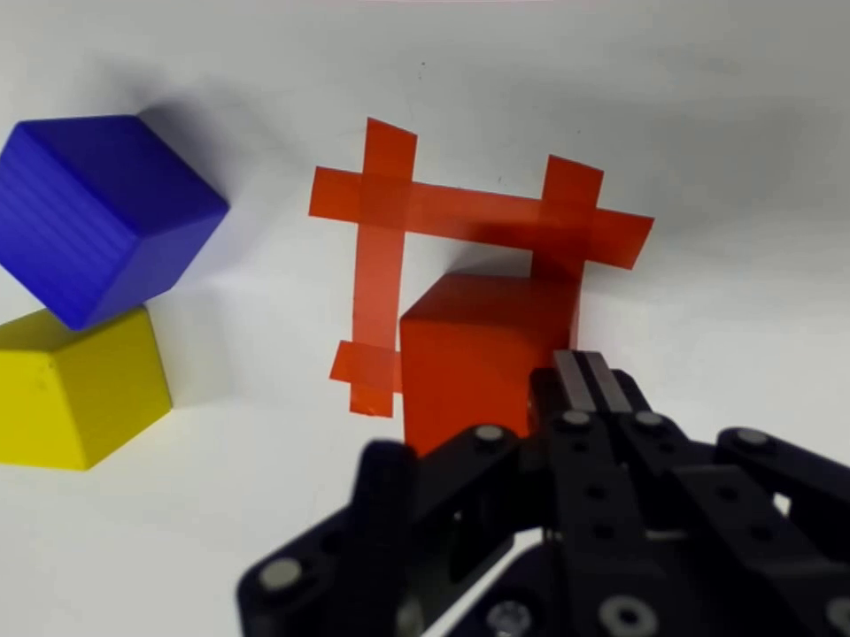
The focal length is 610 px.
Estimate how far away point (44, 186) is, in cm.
18.6
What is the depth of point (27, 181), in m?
0.19
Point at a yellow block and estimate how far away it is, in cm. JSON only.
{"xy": [61, 387], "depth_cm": 21.4}
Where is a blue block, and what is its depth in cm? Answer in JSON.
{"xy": [96, 218], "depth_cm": 18.5}
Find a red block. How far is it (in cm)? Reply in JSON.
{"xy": [486, 326], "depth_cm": 16.7}
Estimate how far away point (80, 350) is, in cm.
22.3
